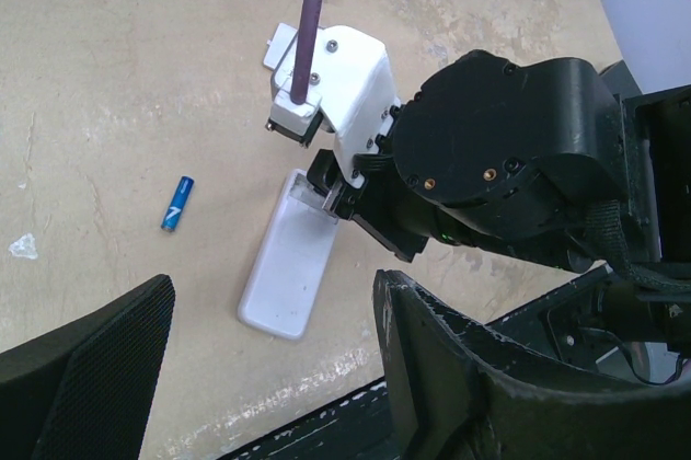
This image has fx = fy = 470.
From where this photo was taken, how far away is the small white plastic cover at (276, 303), in cm? Just the number.
Answer:
35.5
How far does the TCP still need to travel forward to reach the level of the blue battery, in cm? Just the number.
Answer:
13.7
In this picture, the small white plastic cover at (276, 303) is left of the gripper or right?
Answer:
left
